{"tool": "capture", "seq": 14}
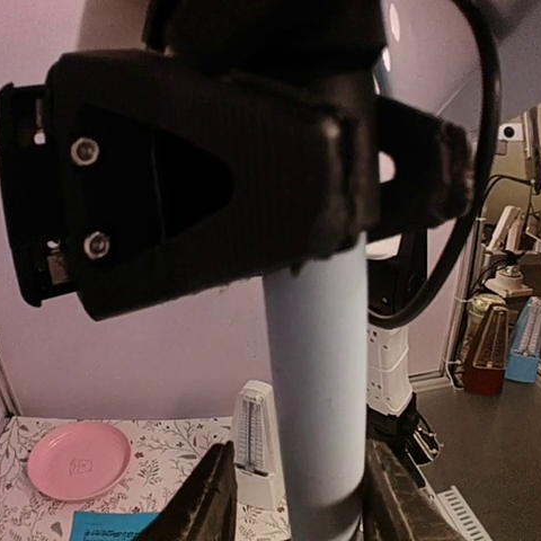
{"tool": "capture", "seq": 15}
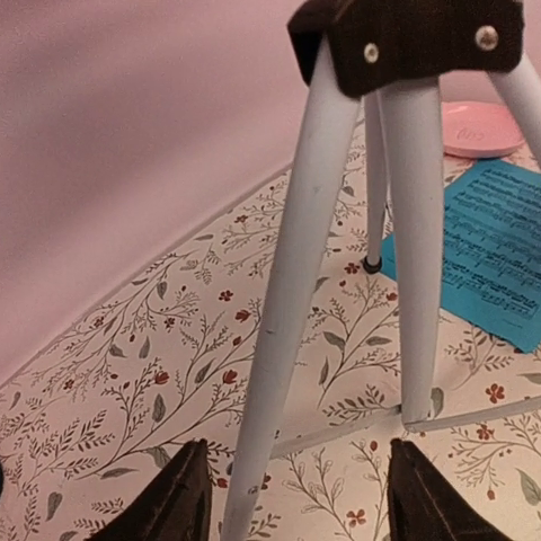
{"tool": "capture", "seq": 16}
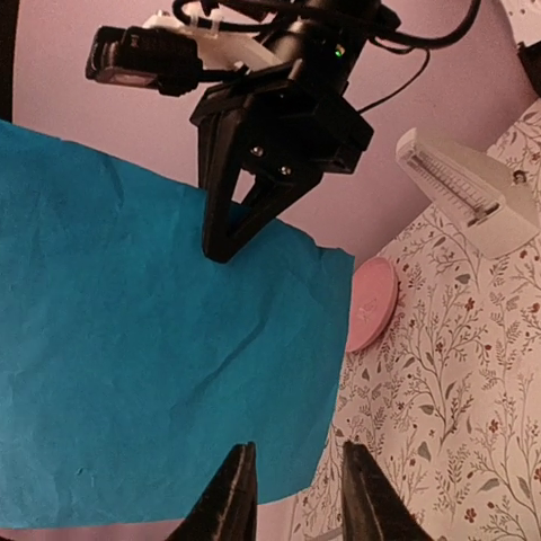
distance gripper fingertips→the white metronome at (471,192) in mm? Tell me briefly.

That's about 422 mm.

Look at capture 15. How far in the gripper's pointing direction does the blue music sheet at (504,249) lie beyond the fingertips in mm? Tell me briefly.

Roughly 289 mm ahead of the tips.

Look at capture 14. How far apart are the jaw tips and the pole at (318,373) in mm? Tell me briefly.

47 mm, roughly.

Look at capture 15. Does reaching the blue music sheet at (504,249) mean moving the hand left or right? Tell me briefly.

Right for the blue music sheet at (504,249).

